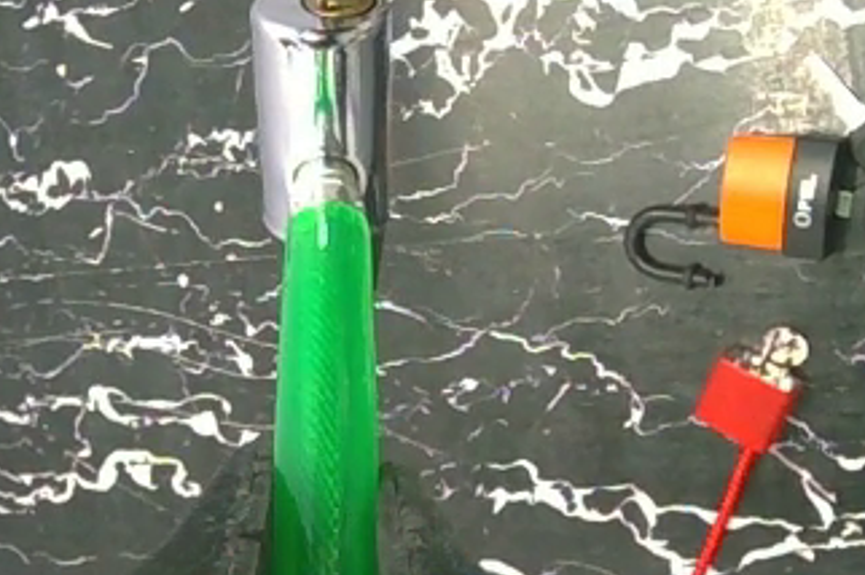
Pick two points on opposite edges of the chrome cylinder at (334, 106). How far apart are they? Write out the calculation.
Physical span: about 1.9 cm
Edges: (258, 111), (384, 104)
Apparent span = sqrt((384 - 258)^2 + (111 - 104)^2) = 126 px
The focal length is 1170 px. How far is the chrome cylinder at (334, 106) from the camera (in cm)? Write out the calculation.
Depth = focal length * physical span / apparent span = 1170 * 1.9 / 126 = 17.6 cm
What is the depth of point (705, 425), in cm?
49.7
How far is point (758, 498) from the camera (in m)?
0.492
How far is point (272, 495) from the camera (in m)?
0.128
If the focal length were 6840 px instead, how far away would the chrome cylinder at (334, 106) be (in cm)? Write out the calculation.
Depth = focal length * physical span / apparent span = 6840 * 1.9 / 126 = 103.1 cm
